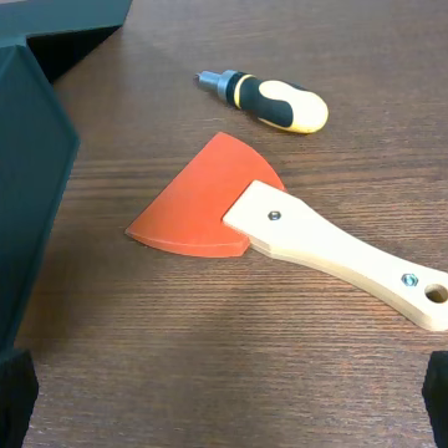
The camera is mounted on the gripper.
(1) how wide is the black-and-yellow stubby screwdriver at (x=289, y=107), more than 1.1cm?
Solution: yes
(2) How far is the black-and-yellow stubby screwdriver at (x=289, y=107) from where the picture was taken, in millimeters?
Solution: 260mm
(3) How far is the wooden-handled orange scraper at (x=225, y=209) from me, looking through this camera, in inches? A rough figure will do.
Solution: 9in
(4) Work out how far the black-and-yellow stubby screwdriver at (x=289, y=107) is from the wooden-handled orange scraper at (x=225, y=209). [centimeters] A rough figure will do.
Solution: 8cm
